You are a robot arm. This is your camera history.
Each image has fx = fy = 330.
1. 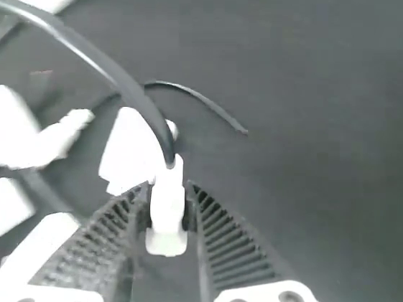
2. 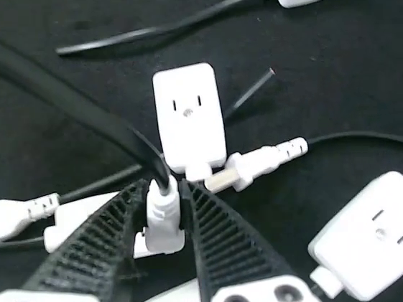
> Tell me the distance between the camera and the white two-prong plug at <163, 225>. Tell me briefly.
11.9 cm.
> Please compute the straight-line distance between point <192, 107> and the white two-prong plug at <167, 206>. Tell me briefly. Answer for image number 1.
About 12.0 cm apart.
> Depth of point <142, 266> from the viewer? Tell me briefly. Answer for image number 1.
20.7 cm, roughly.
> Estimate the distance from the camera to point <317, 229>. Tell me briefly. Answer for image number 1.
Point <317, 229> sits about 20.5 cm away.
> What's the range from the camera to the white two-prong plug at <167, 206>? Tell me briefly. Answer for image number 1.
It's about 11.6 cm away.
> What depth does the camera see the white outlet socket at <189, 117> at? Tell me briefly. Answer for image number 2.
Depth: 15.2 cm.
